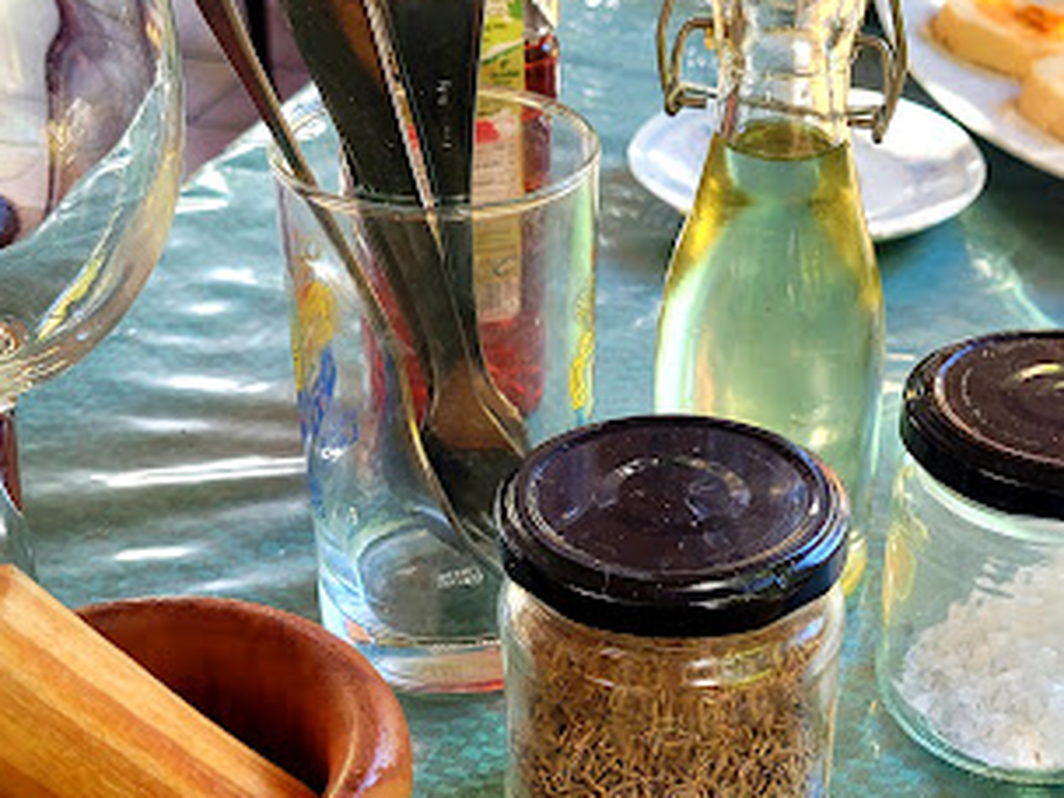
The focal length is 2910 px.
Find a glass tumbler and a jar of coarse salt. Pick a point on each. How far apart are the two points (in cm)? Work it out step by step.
Glass tumbler: at (400, 386), depth: about 61.9 cm
Jar of coarse salt: at (1048, 551), depth: about 58.7 cm
Offset across the image: about 13.8 cm
Depth offset = 61.9 - 58.7 = 3.2 cm
Total distance = sqrt(offset across the image^2 + depth offset^2) = sqrt(13.8^2 + 3.2^2) = 14.2 cm
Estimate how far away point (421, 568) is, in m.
0.65
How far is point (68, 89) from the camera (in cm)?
54.4
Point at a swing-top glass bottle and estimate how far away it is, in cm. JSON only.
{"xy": [782, 176], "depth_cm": 62.7}
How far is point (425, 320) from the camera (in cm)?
59.4
